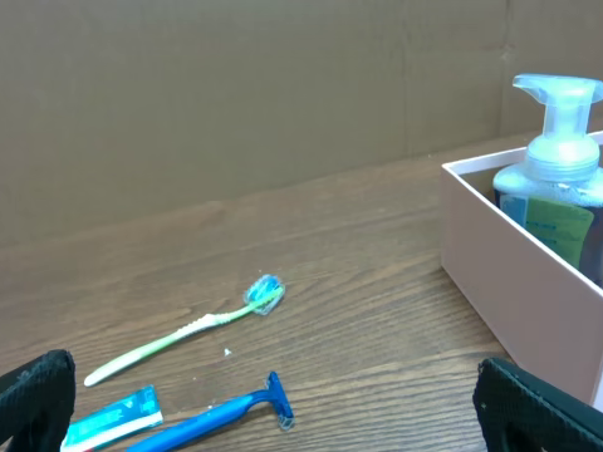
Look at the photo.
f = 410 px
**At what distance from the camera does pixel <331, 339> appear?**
The camera is 33.3 cm from pixel <331, 339>.

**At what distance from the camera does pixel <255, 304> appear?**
The camera is 37.6 cm from pixel <255, 304>.

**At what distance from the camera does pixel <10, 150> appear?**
The camera is 53.5 cm from pixel <10, 150>.

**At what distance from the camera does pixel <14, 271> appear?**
The camera is 52.7 cm from pixel <14, 271>.

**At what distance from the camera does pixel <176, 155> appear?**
The camera is 57.6 cm from pixel <176, 155>.

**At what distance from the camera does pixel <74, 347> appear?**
The camera is 37.4 cm from pixel <74, 347>.

